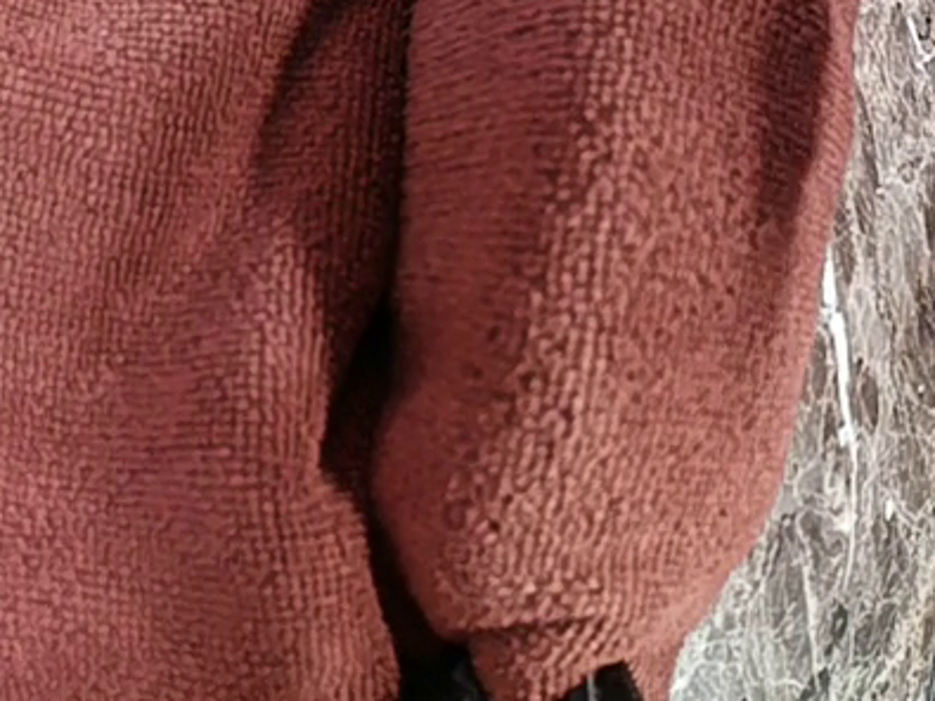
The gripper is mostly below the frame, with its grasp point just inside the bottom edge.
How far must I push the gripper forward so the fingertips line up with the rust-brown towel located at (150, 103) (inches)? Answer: 1 in from the fingertips.
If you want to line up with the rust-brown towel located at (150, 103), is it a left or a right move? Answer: From what I can see, left.
